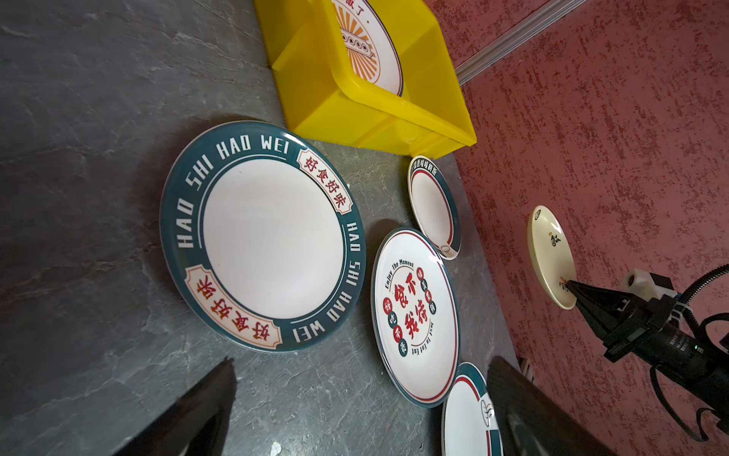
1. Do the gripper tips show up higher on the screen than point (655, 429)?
yes
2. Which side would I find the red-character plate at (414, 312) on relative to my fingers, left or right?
right
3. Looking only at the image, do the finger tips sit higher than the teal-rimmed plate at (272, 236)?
no
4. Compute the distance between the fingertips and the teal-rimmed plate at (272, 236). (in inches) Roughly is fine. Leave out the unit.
6
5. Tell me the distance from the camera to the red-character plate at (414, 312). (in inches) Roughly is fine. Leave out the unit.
14
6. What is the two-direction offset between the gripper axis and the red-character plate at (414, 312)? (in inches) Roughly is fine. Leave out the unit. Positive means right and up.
(3, -7)
